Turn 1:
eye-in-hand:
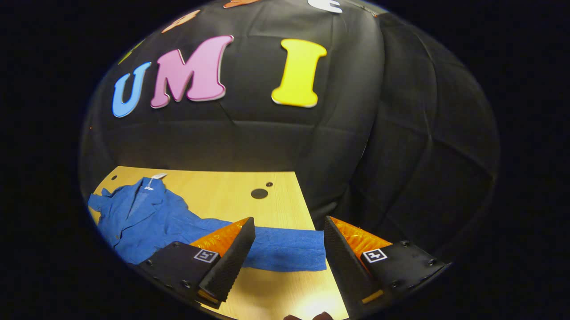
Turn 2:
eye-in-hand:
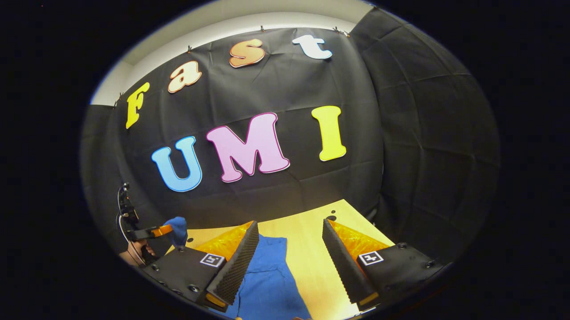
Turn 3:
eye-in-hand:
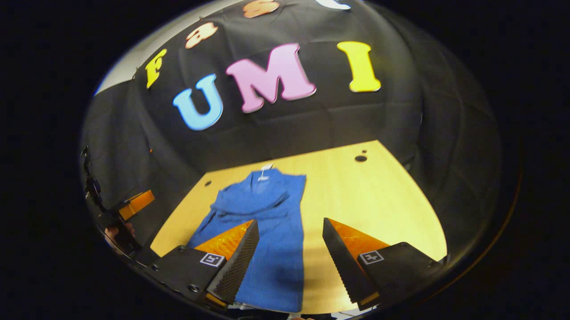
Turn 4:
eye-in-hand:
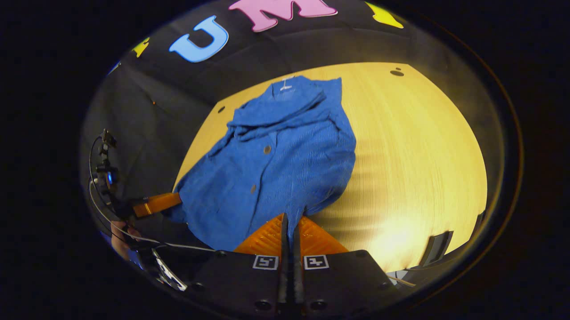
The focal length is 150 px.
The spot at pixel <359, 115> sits 28.5 centimeters from the camera.
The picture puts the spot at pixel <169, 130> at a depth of 68.3 centimeters.
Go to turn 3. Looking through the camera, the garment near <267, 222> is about 37.9 centimeters away.
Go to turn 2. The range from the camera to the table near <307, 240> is 52.5 centimeters.
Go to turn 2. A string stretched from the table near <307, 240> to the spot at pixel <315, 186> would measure 33.1 centimeters.
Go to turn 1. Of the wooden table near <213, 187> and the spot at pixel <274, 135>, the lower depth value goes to the wooden table near <213, 187>.
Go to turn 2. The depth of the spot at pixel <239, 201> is 71.2 centimeters.
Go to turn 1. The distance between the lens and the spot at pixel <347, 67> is 39.2 centimeters.
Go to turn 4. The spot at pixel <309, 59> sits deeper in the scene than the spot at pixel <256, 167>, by 14.7 centimeters.
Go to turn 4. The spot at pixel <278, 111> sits 35.0 centimeters from the camera.
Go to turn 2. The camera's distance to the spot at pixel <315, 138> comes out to 68.2 centimeters.
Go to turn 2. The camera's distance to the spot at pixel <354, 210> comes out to 63.6 centimeters.
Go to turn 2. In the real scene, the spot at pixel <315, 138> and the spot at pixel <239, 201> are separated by 54.4 centimeters, point to point.
